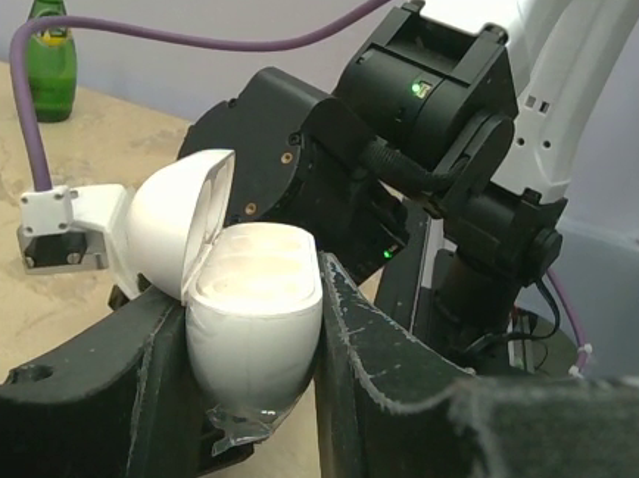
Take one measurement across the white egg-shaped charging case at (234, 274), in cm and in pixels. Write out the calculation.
Physical size ≈ 5.0 cm
Endpoints: (171, 165), (303, 392)
Size in pixels = √((303 − 171)² + (392 − 165)²) = 263 px
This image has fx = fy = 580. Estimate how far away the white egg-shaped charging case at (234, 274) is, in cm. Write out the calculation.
Distance = focal length × physical size / size in pixels = 580 × 5.0 / 263 = 11.0 cm
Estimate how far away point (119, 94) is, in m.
0.88
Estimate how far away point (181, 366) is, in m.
0.10
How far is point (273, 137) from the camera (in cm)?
20.5
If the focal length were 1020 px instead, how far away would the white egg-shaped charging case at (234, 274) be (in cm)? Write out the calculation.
Distance = focal length × physical size / size in pixels = 1020 × 5.0 / 263 = 19.4 cm
